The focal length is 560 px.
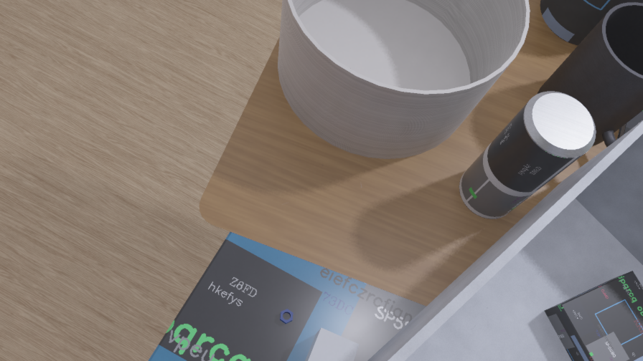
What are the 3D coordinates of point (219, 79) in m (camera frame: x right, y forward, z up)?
(-0.295, 1.622, 0.291)

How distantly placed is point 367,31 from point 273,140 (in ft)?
0.51

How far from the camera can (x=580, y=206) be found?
518 millimetres

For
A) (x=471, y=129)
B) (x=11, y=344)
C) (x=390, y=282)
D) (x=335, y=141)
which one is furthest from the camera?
(x=11, y=344)

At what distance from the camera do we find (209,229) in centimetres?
144.0

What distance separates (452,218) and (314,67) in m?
0.18

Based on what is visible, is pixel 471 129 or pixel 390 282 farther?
pixel 471 129

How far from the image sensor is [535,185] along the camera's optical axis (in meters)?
0.43

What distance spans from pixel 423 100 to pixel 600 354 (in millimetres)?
240

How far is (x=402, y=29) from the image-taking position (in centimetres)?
57.0

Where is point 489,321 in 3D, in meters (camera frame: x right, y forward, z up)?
(0.138, 0.462, -0.116)

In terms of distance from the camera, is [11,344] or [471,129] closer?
[471,129]

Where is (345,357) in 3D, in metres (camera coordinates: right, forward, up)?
(0.017, 0.408, -0.129)

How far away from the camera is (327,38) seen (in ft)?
1.81

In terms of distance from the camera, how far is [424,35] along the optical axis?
0.57 metres

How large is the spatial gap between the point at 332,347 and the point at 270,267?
8.6 centimetres

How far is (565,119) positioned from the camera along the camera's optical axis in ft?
1.28

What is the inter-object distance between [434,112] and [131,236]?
3.725ft

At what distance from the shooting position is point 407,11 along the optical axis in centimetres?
58.1

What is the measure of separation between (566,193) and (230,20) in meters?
1.48

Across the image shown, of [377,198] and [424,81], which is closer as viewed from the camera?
[377,198]

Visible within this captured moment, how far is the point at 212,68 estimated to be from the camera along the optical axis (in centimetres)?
163.4

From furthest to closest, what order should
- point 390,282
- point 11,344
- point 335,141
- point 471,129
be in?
point 11,344, point 471,129, point 335,141, point 390,282
